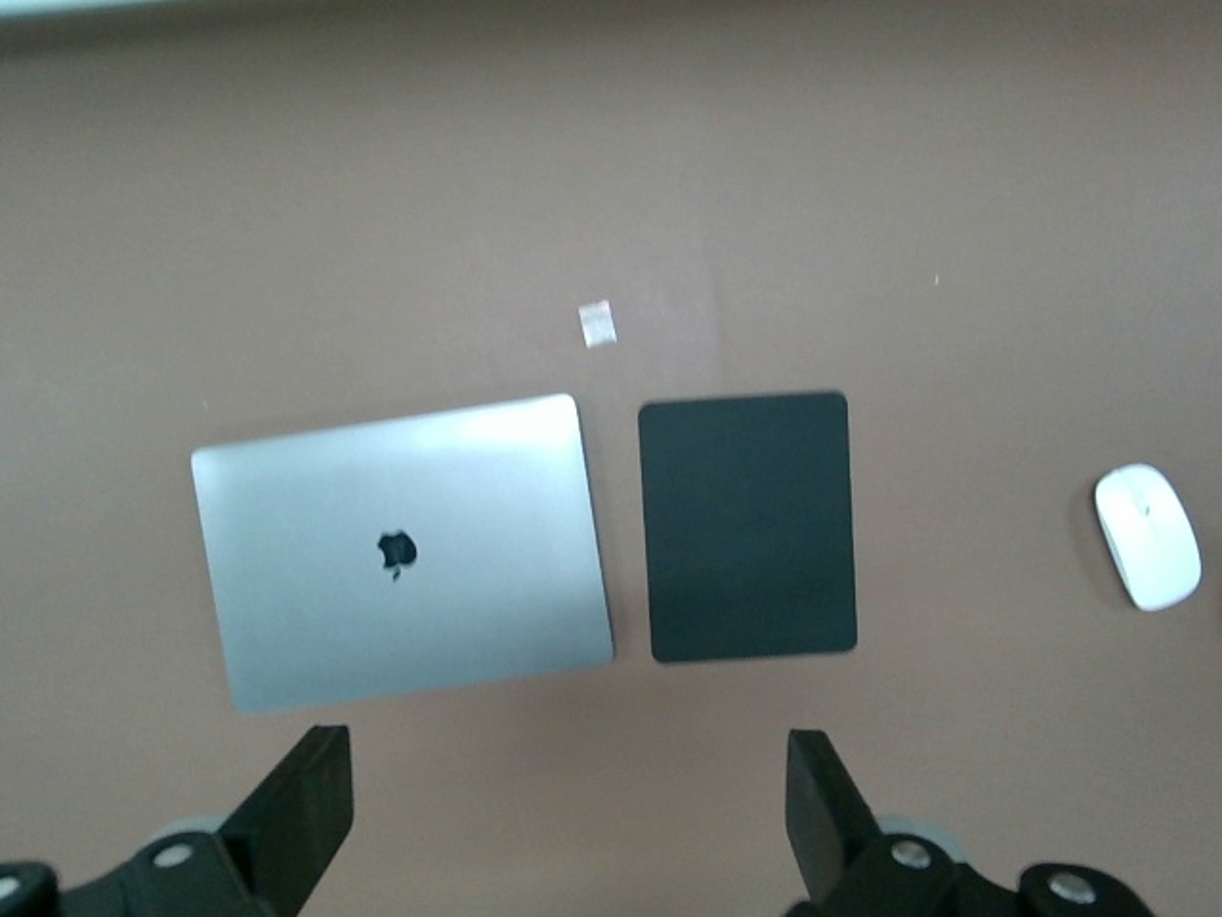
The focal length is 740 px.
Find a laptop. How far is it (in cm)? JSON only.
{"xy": [413, 553], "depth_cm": 57.1}
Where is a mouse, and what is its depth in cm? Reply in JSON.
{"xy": [1148, 530], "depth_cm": 56.3}
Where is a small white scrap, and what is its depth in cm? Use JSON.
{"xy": [596, 316], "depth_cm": 57.4}
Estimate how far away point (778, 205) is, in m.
0.57
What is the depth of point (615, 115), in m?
0.56
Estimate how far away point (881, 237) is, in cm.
57.0
